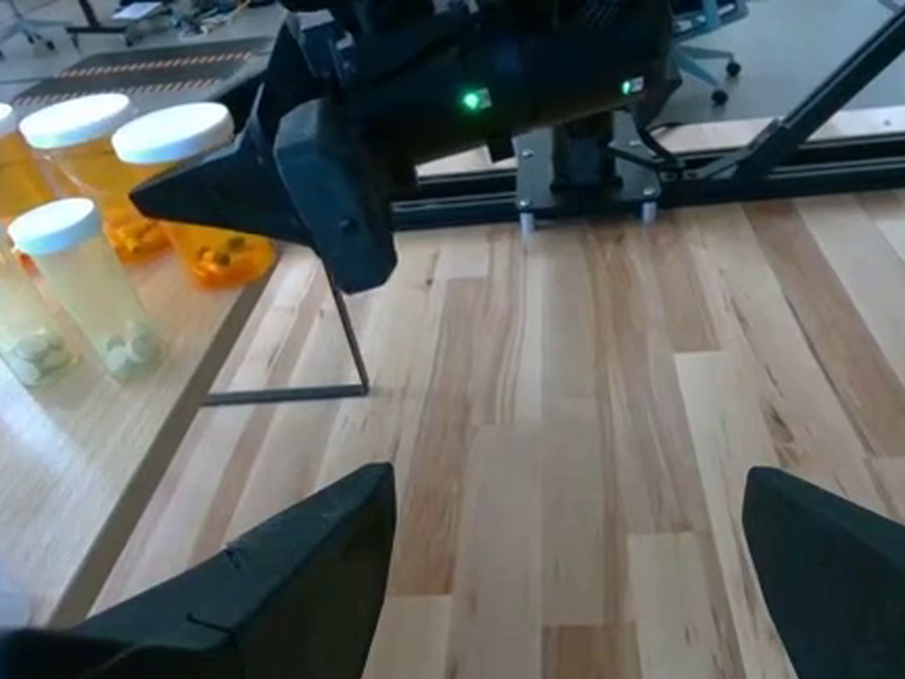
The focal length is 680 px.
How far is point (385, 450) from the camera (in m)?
0.41
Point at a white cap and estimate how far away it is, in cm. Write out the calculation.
Pixel: (180, 132)
Opposite edges: (115, 148), (231, 119)
Size in pixels = √((231 - 115)² + (148 - 119)²) = 120 px
Actual size ≈ 4.3 cm
Distance = focal length × actual size / size in pixels = 680 × 4.3 / 120 = 24.4 cm
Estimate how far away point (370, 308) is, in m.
0.53
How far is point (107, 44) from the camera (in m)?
4.46
